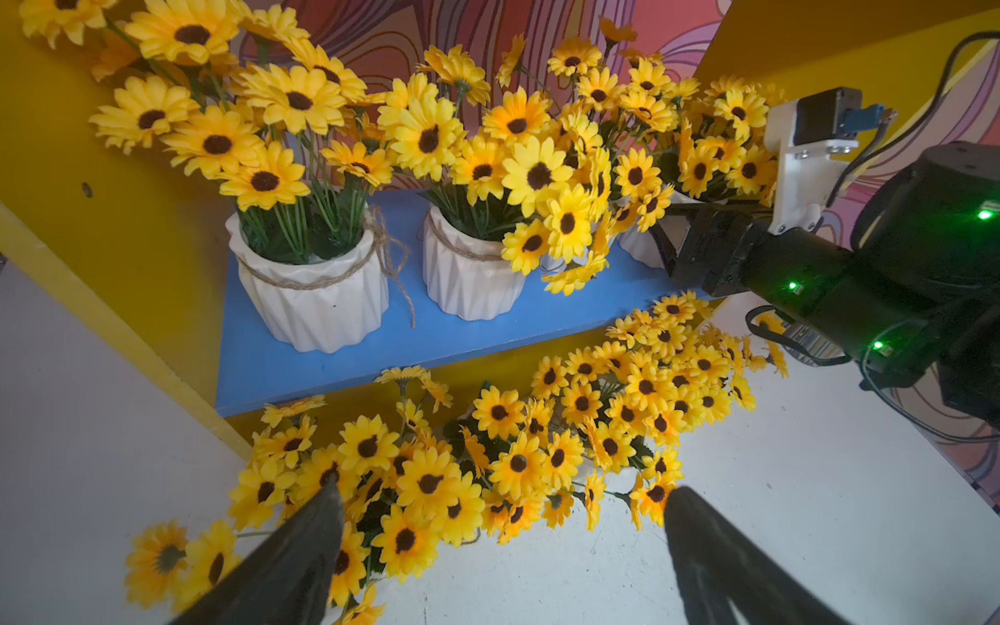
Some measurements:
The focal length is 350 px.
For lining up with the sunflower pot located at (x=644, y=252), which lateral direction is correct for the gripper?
right
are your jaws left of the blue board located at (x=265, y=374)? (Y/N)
N
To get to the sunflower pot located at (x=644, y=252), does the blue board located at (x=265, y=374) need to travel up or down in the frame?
up
